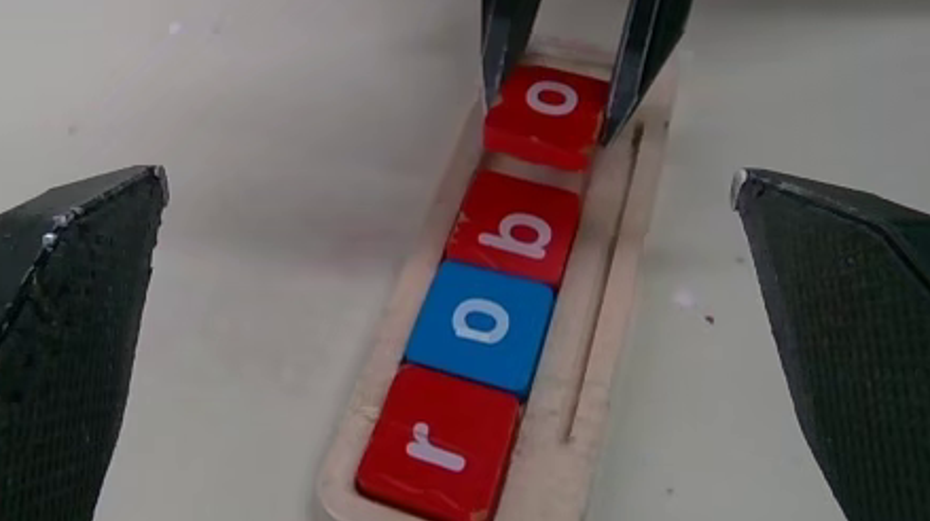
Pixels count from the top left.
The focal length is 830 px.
Can I get the width of the red block at pixel (443, 437)? Use millimetres. Digits only.
Answer:
31
Looking at the blue block at pixel (481, 331), how wide is it? Use millimetres. Digits only.
Answer:
31
Based on this photo, what's the distance between the blue block at pixel (481, 331) and the red block at pixel (443, 437)? Use millimetres. Digits only.
Answer:
29
